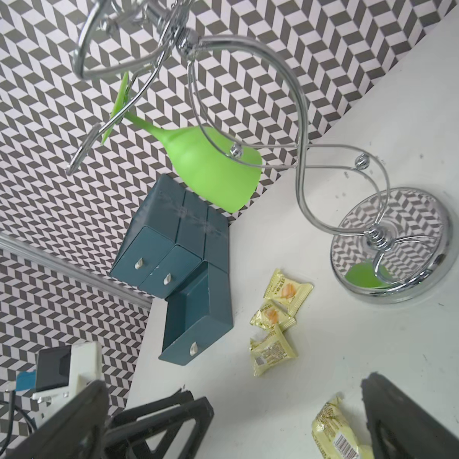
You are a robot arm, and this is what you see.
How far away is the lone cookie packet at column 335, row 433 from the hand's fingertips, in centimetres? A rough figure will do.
24 cm
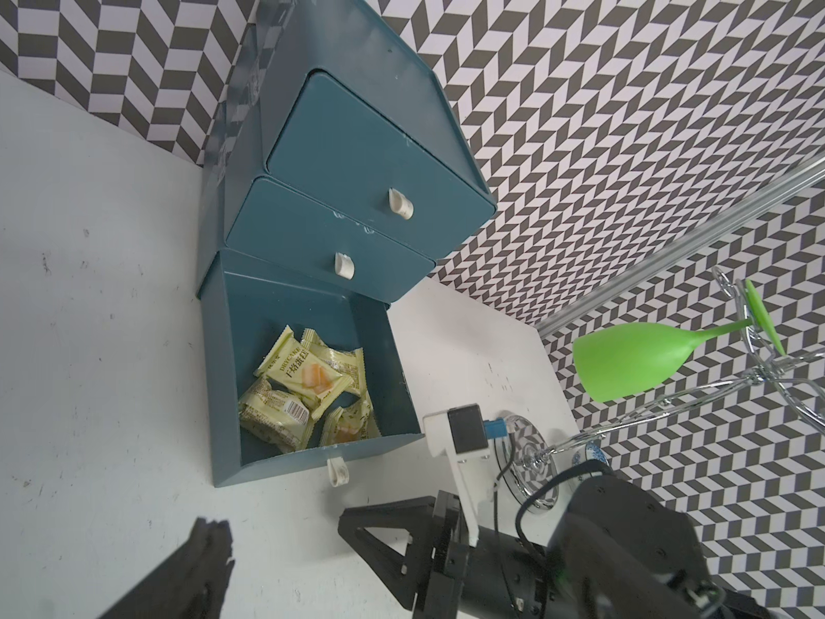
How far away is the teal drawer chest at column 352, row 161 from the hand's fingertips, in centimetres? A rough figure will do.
22 cm
